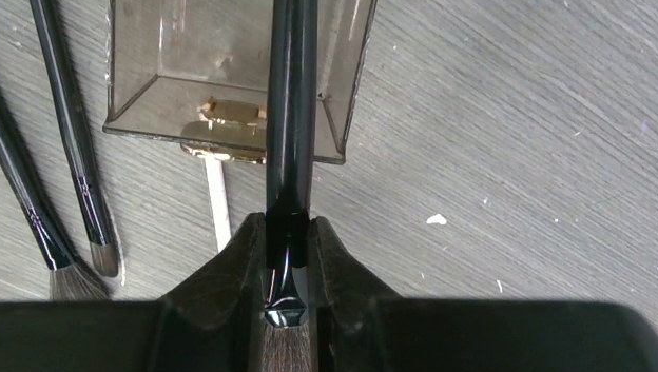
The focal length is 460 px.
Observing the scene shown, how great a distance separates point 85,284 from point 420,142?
0.633ft

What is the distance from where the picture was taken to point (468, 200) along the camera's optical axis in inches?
9.87

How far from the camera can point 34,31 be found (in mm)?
187

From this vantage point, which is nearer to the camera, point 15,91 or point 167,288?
point 15,91

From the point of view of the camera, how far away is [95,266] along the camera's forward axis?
0.779 ft

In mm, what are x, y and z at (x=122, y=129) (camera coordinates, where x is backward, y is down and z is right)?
(-141, -18, -66)

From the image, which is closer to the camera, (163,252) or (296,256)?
(296,256)

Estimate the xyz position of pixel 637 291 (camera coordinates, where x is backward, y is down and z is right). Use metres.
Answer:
(-0.294, 0.064, 0.188)

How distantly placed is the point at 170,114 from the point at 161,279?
0.412 ft

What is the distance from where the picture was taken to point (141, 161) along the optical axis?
0.721 feet

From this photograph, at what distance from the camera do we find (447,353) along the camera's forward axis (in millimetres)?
33

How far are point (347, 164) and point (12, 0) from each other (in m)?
0.17

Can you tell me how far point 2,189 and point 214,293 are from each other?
200mm

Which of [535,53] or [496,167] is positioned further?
[496,167]

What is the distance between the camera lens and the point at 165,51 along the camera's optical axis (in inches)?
7.75

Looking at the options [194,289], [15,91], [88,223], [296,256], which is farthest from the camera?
[88,223]

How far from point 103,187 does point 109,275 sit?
51mm

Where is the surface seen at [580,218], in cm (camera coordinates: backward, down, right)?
(-26.4, 1.8, 13.9)

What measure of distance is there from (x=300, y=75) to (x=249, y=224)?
47 mm

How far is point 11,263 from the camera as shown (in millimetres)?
239

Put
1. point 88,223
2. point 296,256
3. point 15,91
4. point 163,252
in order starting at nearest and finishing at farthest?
point 296,256 < point 15,91 < point 88,223 < point 163,252

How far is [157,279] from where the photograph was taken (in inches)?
9.97

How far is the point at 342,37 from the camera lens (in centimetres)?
20.4
